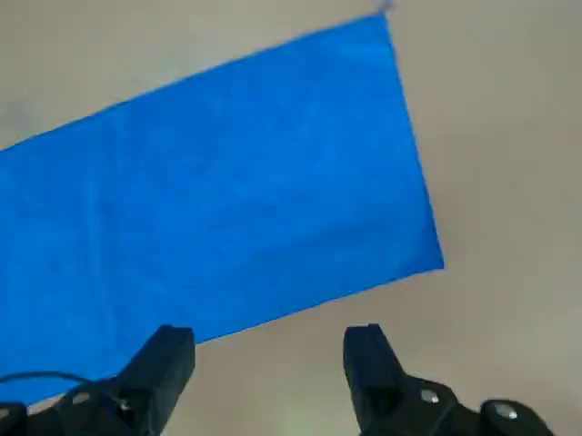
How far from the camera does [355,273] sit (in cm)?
49.8

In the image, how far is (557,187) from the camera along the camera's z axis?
48.4 centimetres

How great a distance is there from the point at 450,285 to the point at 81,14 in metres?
0.59

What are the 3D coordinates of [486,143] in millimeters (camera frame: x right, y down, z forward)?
(257, -104, 466)

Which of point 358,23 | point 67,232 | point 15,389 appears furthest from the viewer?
point 15,389

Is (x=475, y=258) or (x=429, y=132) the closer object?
(x=429, y=132)

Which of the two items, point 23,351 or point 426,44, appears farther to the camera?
point 23,351

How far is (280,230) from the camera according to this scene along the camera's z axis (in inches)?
18.82

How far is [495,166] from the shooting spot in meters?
0.47

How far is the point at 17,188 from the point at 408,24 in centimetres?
53.4

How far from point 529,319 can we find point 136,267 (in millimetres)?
582

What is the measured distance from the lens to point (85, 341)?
499mm

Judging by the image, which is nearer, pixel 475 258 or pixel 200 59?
pixel 200 59

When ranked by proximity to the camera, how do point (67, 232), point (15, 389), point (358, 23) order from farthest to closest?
1. point (15, 389)
2. point (67, 232)
3. point (358, 23)

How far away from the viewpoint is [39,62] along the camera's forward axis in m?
0.42

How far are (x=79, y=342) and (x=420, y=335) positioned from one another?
1.635 feet

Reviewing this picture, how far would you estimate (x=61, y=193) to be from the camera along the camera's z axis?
45.2 centimetres

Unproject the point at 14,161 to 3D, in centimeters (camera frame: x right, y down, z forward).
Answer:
(-35.4, -7.7, 44.1)

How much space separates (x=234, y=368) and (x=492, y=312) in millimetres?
397

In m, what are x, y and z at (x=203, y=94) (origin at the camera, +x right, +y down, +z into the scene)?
(-0.112, -0.158, 0.435)

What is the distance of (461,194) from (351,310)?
0.733 ft

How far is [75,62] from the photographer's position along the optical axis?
1.380 ft

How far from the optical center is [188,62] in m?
0.43
